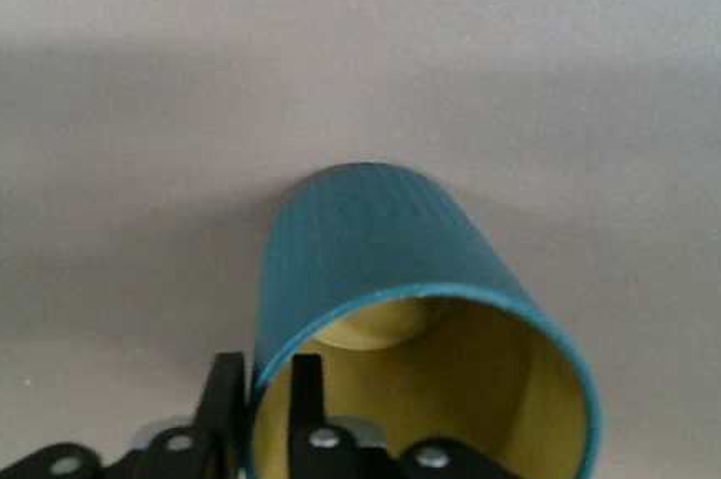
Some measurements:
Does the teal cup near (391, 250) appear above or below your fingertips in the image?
Above
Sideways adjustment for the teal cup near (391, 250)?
Right: 3.0 cm
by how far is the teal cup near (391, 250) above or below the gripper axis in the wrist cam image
Up: 3.8 cm
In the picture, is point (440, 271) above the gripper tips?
Yes
